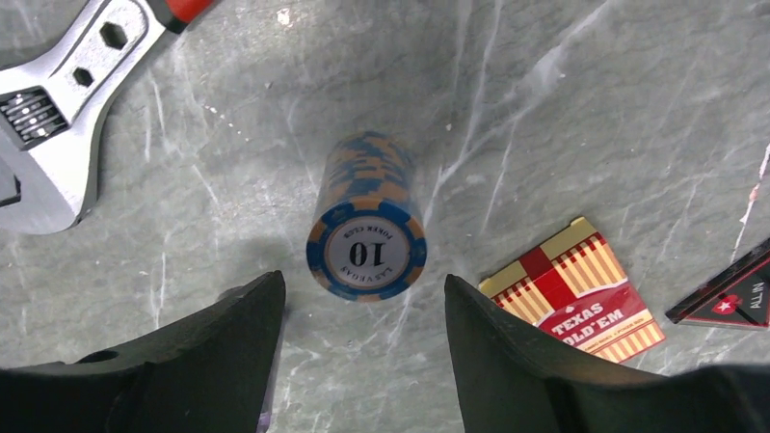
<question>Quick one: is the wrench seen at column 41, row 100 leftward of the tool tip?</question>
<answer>Yes.</answer>
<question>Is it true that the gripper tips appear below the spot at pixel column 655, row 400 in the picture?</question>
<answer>No.</answer>
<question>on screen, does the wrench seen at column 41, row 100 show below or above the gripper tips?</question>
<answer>Above.</answer>
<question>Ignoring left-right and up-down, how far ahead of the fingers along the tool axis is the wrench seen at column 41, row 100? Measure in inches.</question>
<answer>2.4 in.</answer>
